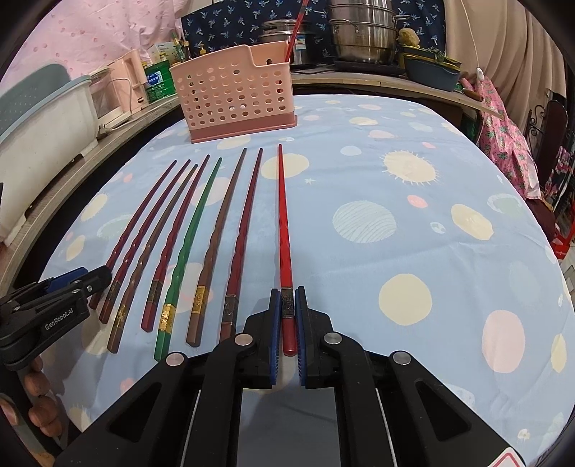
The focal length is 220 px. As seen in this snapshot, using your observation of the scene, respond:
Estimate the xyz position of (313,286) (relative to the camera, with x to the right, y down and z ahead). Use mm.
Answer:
(15, 28, 134)

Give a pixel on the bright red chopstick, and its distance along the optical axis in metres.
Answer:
(285, 251), 0.150 metres

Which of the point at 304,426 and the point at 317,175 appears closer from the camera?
the point at 304,426

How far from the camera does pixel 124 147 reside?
1.179ft

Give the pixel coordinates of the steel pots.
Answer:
[362,32]

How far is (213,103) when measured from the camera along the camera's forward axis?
0.282 meters

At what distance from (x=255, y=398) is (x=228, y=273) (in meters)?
0.083

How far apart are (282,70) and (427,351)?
35.1 centimetres

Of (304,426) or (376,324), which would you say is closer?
(304,426)

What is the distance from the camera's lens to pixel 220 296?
13.6cm

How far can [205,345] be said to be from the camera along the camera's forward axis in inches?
4.52

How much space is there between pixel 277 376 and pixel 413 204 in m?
0.168

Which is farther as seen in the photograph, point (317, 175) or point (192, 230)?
point (317, 175)

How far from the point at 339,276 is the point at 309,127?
0.253 metres

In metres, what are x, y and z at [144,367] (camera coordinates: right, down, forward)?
(-0.093, 0.081, 0.104)

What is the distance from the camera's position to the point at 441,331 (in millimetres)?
100

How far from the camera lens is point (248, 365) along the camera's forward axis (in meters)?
0.068

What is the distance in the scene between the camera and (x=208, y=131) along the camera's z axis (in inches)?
12.59

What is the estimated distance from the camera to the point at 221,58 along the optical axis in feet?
0.736
